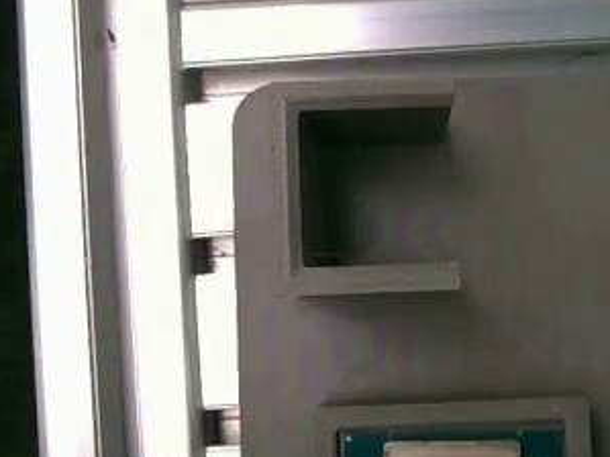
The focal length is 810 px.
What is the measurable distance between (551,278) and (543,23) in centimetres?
6.1

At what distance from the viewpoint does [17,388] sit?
41.99 inches

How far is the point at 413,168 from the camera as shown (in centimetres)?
18.3

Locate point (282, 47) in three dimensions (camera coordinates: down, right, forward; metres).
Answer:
(-0.043, -0.005, 0.195)

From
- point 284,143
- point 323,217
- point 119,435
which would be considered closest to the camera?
point 284,143

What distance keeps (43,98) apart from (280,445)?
0.098m

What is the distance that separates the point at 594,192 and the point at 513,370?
44 mm

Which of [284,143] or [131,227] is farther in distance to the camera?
[131,227]

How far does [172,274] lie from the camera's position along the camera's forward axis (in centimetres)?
19.4

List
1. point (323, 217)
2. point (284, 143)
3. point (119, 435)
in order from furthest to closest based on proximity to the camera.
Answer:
point (119, 435), point (323, 217), point (284, 143)

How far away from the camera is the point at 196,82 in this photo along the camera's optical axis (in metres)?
0.198

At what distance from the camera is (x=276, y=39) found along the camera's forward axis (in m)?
0.195

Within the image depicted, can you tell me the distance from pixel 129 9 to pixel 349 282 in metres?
0.096

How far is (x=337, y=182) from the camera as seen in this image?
0.606 feet

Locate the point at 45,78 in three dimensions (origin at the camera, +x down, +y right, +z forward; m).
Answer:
(-0.035, -0.060, 0.199)

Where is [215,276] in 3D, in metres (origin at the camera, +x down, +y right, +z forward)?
(0.011, -0.020, 0.194)

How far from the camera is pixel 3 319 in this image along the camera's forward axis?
42.31 inches

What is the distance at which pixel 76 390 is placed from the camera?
19.5 cm

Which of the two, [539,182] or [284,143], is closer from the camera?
[284,143]

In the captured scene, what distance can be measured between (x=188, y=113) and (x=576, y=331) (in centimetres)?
10.3

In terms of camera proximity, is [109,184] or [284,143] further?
[109,184]

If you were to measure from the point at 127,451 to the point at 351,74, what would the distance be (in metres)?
0.103

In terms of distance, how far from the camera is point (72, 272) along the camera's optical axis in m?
0.196
